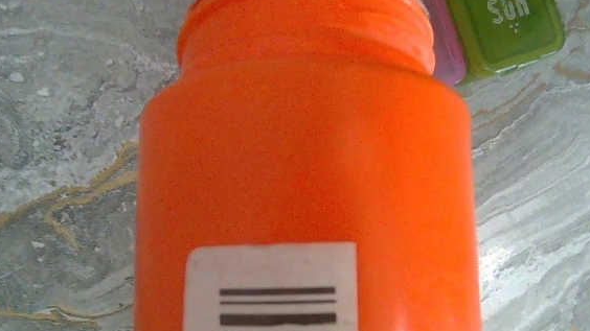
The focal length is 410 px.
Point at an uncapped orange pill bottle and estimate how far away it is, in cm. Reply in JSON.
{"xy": [305, 180], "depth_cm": 5.4}
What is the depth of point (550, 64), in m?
0.133
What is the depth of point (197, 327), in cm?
5.4
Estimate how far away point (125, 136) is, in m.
0.106
